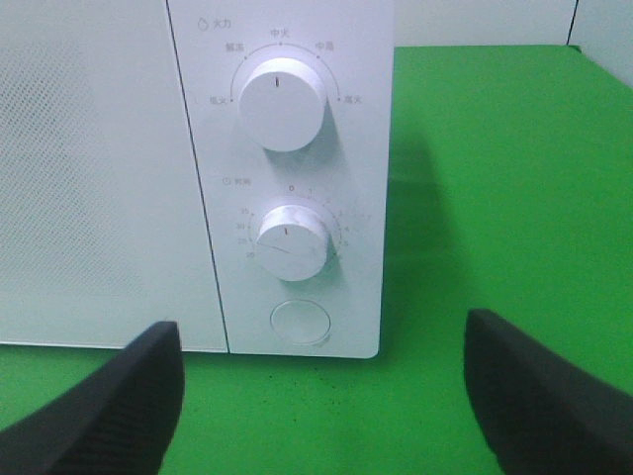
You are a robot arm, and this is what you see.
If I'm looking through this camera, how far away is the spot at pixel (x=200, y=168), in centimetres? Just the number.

24.2

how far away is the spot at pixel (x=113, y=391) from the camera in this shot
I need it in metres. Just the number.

0.083

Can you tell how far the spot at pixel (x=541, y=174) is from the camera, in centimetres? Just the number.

53.3

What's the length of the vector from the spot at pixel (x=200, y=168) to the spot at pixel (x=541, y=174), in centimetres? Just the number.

41.7

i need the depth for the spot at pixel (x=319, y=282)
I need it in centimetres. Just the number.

27.3

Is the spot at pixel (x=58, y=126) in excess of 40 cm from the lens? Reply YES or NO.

NO.

